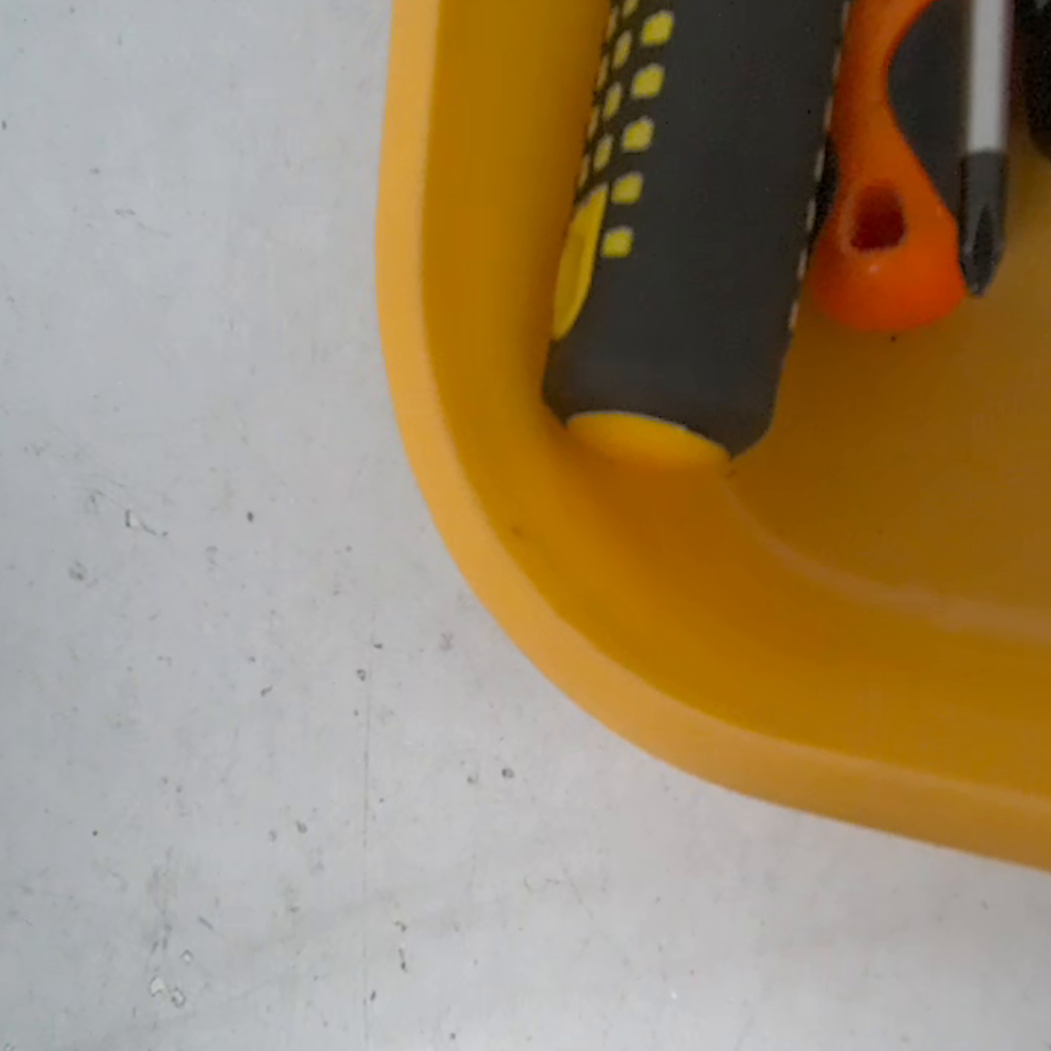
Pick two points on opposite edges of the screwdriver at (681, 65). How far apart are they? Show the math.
Actual size ≈ 2.6 cm
Edge pixels: (600, 50), (830, 94)
Size in the image = √((830 - 600)² + (94 - 50)²) = 234 px
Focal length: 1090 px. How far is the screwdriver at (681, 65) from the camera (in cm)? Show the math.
Depth = focal length · actual size / size in the image = 1090 · 2.6 / 234 = 12.1 cm
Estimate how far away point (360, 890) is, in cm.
19.2
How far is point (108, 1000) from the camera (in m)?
0.21
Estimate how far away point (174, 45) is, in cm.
19.8
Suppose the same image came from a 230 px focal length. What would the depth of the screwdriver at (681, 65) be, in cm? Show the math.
Depth = focal length · actual size / size in the image = 230 · 2.6 / 234 = 2.6 cm
